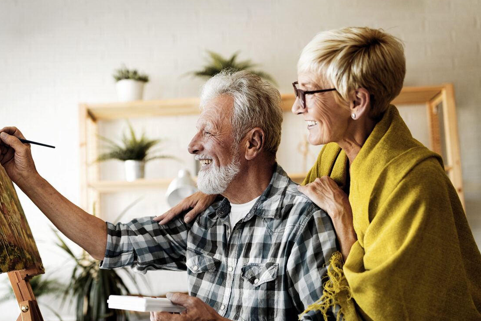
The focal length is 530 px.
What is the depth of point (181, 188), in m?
2.787
